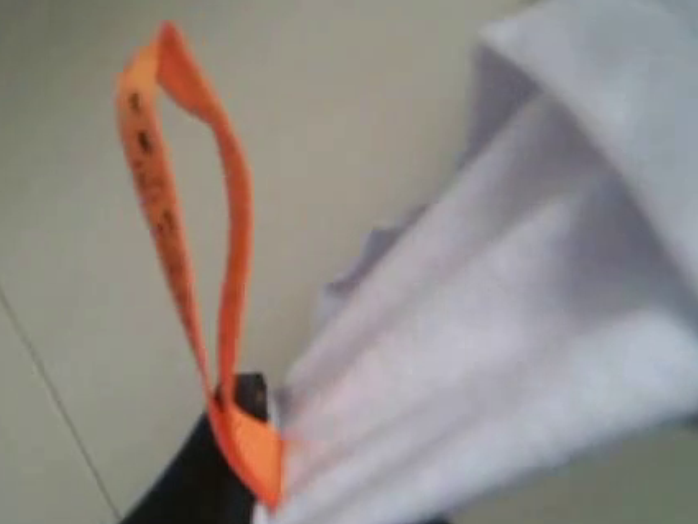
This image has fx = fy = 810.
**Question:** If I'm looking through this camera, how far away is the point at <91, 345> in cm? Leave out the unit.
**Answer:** 48.5

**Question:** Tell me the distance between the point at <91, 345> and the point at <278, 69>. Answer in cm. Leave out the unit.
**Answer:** 21.1

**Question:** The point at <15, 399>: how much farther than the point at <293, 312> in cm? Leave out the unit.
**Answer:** 12.5

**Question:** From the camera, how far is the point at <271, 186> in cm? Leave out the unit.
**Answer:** 40.5

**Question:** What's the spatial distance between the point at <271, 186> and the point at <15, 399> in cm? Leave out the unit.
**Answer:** 25.6

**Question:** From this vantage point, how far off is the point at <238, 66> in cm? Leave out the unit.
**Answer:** 40.8

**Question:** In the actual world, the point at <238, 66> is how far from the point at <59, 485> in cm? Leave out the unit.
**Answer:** 29.2

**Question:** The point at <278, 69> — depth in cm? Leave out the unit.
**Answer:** 39.6

